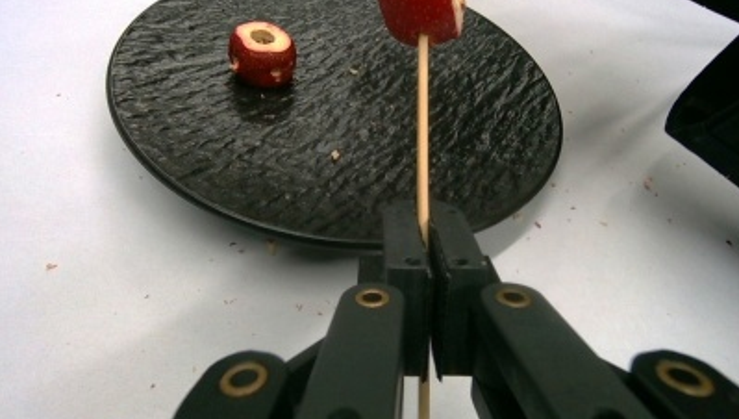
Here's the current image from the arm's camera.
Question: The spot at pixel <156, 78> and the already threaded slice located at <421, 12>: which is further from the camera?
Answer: I'd go with the spot at pixel <156, 78>.

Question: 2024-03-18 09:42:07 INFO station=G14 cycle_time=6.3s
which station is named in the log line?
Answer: the log line gives the station as G14.

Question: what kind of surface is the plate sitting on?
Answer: it's on a plain white surface with small crumbs scattered around.

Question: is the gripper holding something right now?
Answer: yes, it's holding a thin stick between its jaws.

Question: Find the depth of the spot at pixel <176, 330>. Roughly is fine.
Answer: The camera is 13 cm from the spot at pixel <176, 330>.

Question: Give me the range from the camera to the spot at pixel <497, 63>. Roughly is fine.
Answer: Close to 22 cm.

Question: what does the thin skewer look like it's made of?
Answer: light wood, maybe bamboo

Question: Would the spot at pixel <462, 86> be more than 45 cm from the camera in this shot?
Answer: No.

